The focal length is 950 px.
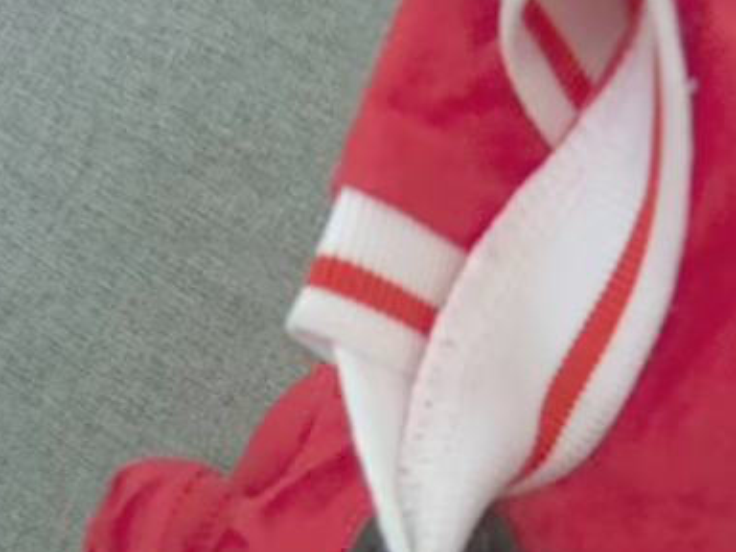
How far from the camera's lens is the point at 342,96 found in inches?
7.04

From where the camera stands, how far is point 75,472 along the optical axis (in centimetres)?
17.3

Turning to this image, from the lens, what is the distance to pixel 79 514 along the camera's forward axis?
17.0 centimetres

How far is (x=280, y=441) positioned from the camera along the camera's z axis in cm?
15.3

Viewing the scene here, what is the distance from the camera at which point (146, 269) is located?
7.15 inches

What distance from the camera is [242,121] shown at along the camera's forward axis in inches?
7.28

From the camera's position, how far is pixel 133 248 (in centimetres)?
18.4
